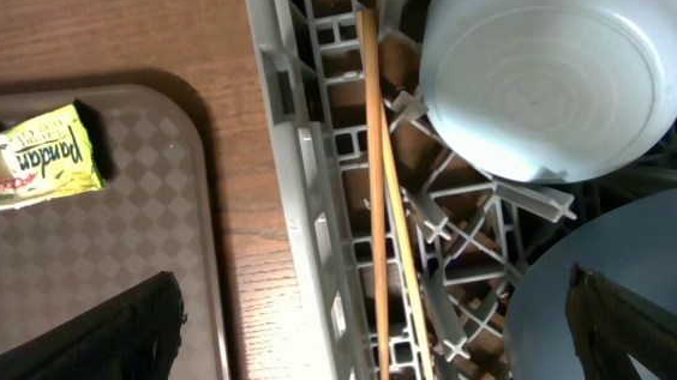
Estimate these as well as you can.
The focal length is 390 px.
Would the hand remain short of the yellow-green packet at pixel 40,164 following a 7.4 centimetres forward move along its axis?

yes

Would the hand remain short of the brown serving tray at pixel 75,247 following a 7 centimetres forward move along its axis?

yes

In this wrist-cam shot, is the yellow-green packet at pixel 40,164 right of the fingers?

no

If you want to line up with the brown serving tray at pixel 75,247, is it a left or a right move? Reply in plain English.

Compared with the jaws, the brown serving tray at pixel 75,247 is off to the left.

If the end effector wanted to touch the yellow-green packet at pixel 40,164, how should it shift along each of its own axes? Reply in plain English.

The fingertips will meet the yellow-green packet at pixel 40,164 after a gripper-frame move of 20.9 centimetres to the left, 3.3 centimetres down and 15.0 centimetres forward.

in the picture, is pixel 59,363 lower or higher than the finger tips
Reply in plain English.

Pixel 59,363 is lower in the picture.

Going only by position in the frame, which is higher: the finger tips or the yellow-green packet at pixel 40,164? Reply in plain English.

The yellow-green packet at pixel 40,164 is higher in the frame.

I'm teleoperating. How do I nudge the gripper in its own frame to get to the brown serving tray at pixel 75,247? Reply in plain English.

Using the gripper's own axes, the move from the fingertips to the brown serving tray at pixel 75,247 is 19.6 centimetres to the left, 8.8 centimetres down and 13.8 centimetres forward.

